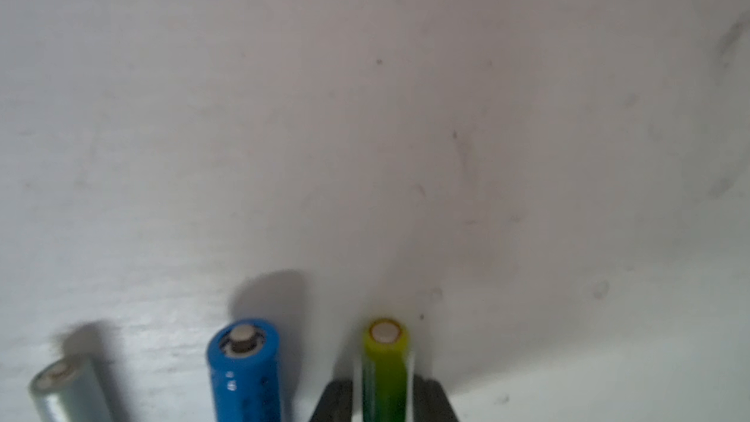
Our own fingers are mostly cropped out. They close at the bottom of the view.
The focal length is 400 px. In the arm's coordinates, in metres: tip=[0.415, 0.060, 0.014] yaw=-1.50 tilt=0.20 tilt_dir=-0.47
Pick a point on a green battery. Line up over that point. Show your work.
Green battery: pixel (387, 336)
Where the gripper would land: (379, 402)
Gap right in the picture ≈ 0.001 m
Gap up in the picture ≈ 0.021 m
Picture right, in the arm's axes = (cos(yaw), sin(yaw)) = (cos(-1.50), sin(-1.50)) = (0.071, -0.997)
Picture up, in the arm's axes = (-sin(yaw), cos(yaw)) = (0.997, 0.071)
Move = gap right * picture right + gap up * picture up = 0.001 * (0.071, -0.997) + 0.021 * (0.997, 0.071) = (0.021, 0.000) m
Goal = tip + move = (0.415, 0.060) + (0.021, 0.000) = (0.436, 0.060) m
Length of the move = sqrt(0.021^2 + 0.000^2) = 0.021 m
Lined up before moving (within 0.02 m)? 0.021 >= 0.02, so no
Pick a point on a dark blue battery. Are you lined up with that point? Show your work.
Dark blue battery: pixel (244, 346)
Where the gripper would land: (379, 402)
Gap right in the picture ≈ -0.027 m
Gap up in the picture ≈ 0.023 m
Picture right, in the arm's axes = (cos(yaw), sin(yaw)) = (cos(-1.50), sin(-1.50)) = (0.071, -0.997)
Picture up, in the arm's axes = (-sin(yaw), cos(yaw)) = (0.997, 0.071)
Move = gap right * picture right + gap up * picture up = -0.027 * (0.071, -0.997) + 0.023 * (0.997, 0.071) = (0.021, 0.029) m
Goal = tip + move = (0.415, 0.060) + (0.021, 0.029) = (0.436, 0.089) m
Length of the move = sqrt(0.021^2 + 0.029^2) = 0.036 m
Lined up (within 0.02 m)? 0.036 >= 0.02, so no
